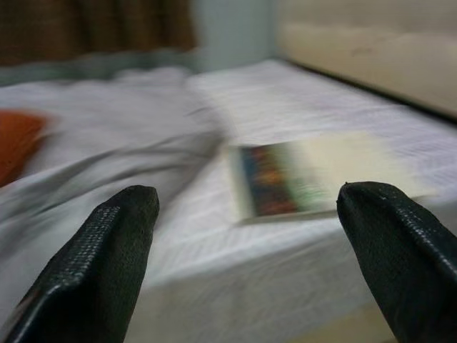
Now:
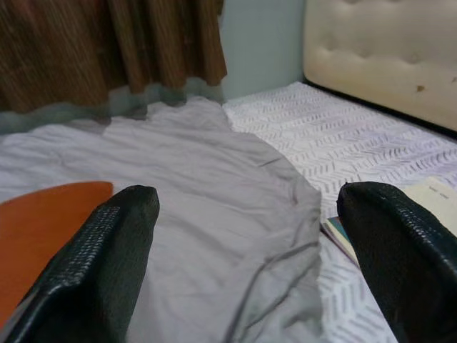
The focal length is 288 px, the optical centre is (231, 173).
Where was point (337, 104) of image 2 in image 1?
[297, 77]
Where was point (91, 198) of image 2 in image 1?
[16, 116]
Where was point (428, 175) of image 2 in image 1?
[343, 126]
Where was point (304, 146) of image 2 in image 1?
[245, 105]
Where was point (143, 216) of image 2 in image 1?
on the gripper
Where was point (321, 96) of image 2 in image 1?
[287, 70]
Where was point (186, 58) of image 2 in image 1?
[155, 27]
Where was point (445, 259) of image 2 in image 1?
on the gripper
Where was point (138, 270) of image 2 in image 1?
on the gripper
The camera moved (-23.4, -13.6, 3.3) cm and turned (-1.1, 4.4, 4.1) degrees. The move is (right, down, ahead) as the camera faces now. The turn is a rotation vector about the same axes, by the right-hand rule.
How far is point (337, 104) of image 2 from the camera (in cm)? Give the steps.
Match in image 1: (297, 77)
Lens distortion: small
With the camera's turn undone = (297, 77) rotated by (1.1, -4.4, -4.1) degrees = (267, 69)
Shift in x = 267 - 337 = -70 px
Pixels from centre = 267 - 231 = 36 px
Depth = (focal length * move right - pixels from centre * move ahead) / shift = (288 * (-23.4) - 36 * 3.3) / (-70) = (-6739.2 - 118.8) / (-70) = -6858 / (-70) = 98.0 cm
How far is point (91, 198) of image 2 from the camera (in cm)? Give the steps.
Match in image 1: (16, 116)
Lens distortion: small
With the camera's turn undone = (16, 116) rotated by (1.1, -4.4, -4.1) degrees = (-26, 124)
Shift in x = -26 - 91 = -117 px
Pixels from centre = -26 - 231 = -257 px
Depth = (focal length * move right - pixels from centre * move ahead) / shift = (288 * (-23.4) - (-257) * 3.3) / (-117) = (-6739.2 - (-848.1)) / (-117) = -5891.1 / (-117) = 50.4 cm
